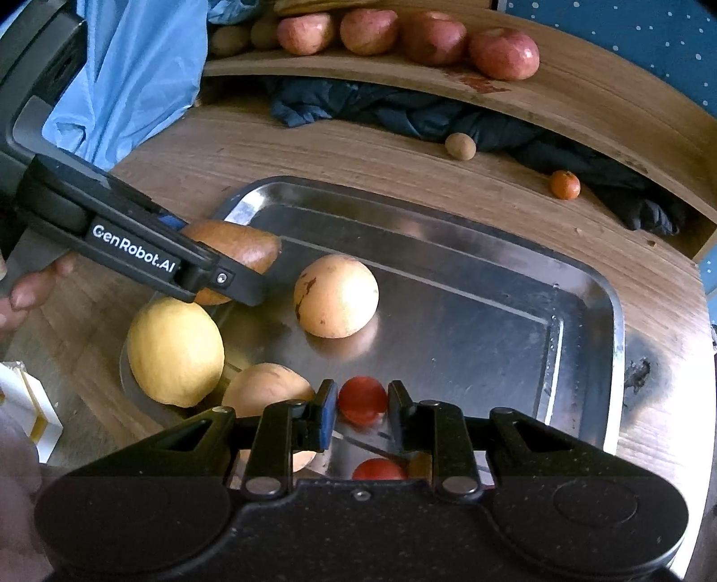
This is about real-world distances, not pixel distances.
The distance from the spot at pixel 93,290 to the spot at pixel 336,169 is 24.3 centimeters.
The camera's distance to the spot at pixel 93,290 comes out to 22.1 centimeters.
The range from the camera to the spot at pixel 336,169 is 27.9 centimeters.
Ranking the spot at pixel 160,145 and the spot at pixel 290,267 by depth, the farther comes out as the spot at pixel 160,145.
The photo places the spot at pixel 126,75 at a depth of 26.3 centimeters.
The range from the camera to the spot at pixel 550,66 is 24.0 centimeters.
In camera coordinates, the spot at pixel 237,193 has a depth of 24.5 centimeters.
